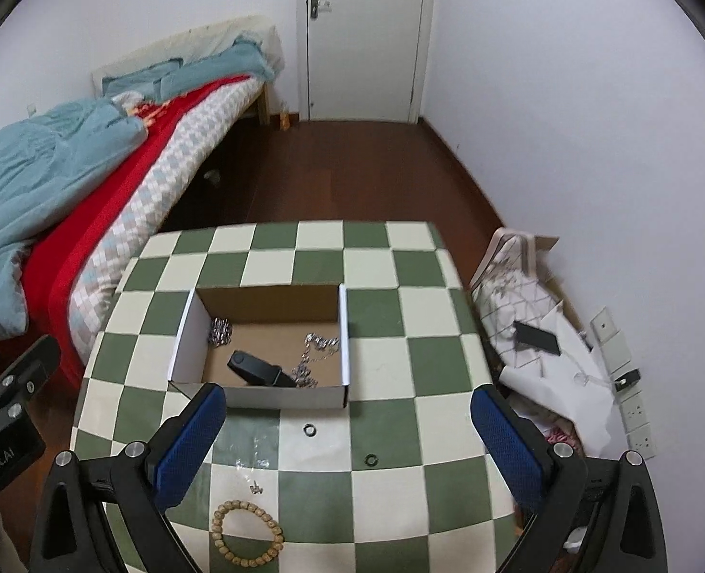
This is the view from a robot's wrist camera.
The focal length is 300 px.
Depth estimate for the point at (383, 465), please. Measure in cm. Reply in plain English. I'd say 25.8cm.
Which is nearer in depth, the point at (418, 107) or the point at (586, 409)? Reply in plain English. The point at (586, 409) is closer.
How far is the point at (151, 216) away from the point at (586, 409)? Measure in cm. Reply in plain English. Roughly 105.0cm in a straight line.
